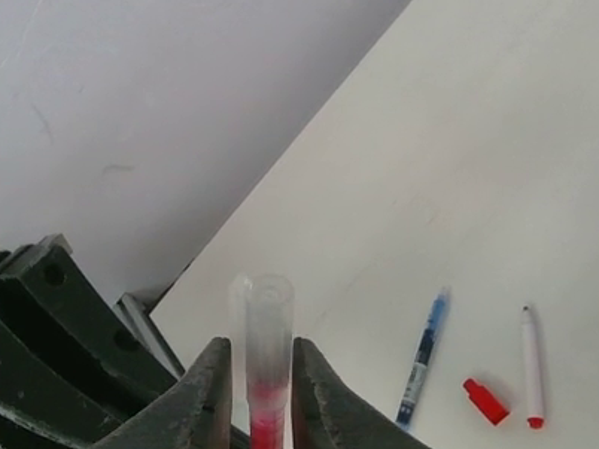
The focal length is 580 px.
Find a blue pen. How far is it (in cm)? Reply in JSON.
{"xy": [414, 385], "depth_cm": 42.7}
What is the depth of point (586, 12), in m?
0.508
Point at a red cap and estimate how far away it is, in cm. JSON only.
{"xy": [493, 410], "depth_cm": 37.9}
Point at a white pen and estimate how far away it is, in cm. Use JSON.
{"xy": [529, 333], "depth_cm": 39.3}
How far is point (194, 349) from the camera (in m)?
0.616
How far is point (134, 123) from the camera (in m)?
0.664
